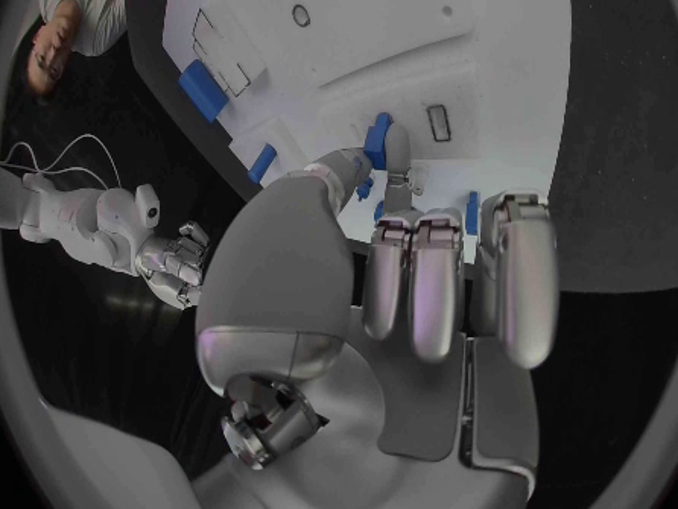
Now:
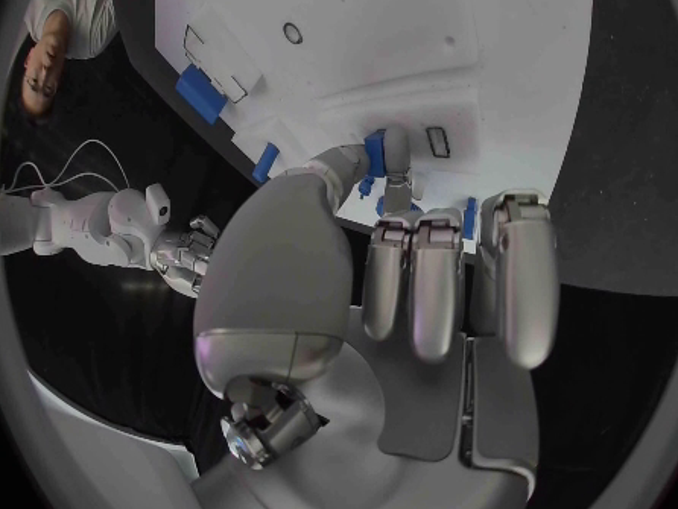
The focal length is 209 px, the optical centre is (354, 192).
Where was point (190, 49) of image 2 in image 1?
[198, 37]
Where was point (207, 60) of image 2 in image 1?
[213, 50]
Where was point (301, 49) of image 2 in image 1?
[308, 32]
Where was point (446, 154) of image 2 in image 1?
[447, 136]
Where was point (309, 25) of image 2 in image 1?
[316, 7]
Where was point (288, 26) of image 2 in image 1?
[297, 8]
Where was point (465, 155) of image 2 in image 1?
[466, 135]
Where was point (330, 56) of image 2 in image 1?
[335, 37]
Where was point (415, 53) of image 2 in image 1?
[416, 27]
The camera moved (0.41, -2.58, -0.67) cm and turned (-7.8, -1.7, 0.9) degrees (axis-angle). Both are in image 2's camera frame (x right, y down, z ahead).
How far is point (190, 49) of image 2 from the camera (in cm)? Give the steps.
Same point in image 1: (198, 37)
Lens distortion: too large to triangulate
Depth by eye ≈ 12.5 cm
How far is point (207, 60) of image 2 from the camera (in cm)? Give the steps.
Same point in image 1: (213, 50)
Lens distortion: too large to triangulate
Depth by eye ≈ 13.4 cm
